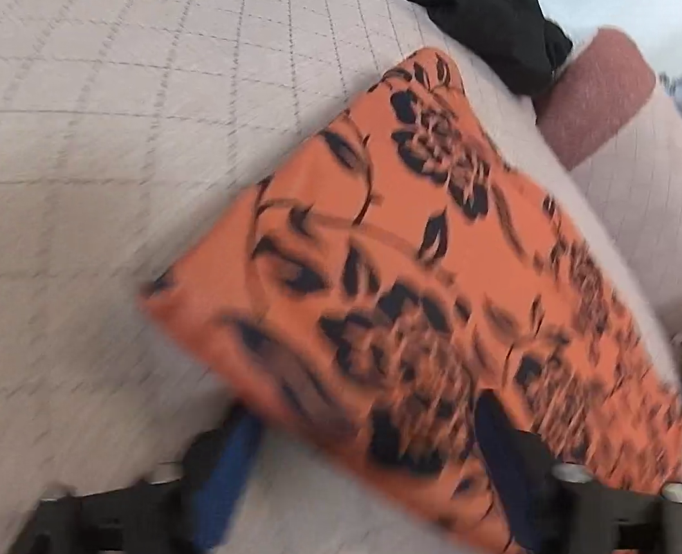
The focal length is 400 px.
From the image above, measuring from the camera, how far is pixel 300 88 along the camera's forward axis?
6.91 inches

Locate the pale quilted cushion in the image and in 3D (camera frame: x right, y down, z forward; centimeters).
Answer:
(45, 141), at (-9.8, -4.5, 9.8)

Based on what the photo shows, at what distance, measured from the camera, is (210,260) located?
0.094 metres

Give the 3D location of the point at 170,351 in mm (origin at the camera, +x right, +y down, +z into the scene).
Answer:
(-48, 21, 103)

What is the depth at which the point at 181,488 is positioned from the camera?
6.9cm

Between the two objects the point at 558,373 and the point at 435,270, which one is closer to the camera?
the point at 435,270

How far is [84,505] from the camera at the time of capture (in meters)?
0.062

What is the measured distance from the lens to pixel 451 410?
0.121m

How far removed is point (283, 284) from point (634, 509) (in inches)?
4.04

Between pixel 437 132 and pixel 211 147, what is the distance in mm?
105

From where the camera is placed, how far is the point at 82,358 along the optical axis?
0.088 meters

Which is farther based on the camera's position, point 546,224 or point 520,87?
point 520,87

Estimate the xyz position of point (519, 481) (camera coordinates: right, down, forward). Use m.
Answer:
(0.039, 0.045, 0.073)

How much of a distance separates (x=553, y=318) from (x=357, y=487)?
137mm

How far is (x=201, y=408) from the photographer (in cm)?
10.1

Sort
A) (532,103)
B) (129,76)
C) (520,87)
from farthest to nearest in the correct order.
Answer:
(532,103) → (520,87) → (129,76)

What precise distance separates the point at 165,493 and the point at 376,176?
0.123m

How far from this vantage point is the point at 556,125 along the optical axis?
0.411 meters
